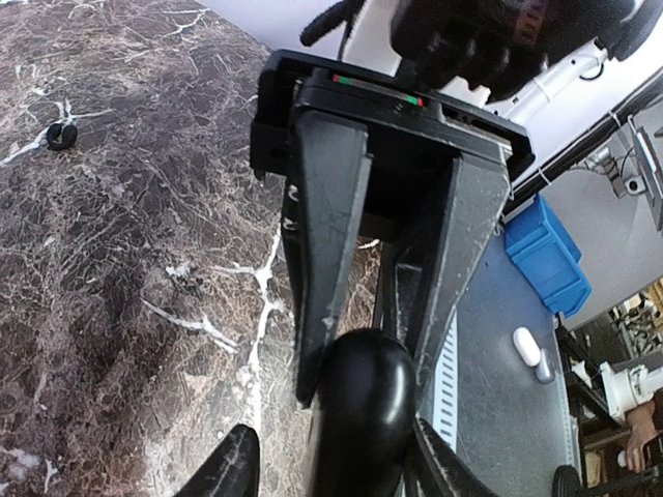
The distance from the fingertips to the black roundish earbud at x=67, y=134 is 27.5 cm.
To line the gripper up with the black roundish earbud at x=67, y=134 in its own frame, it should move 20.1 cm to the left and 8.1 cm up.
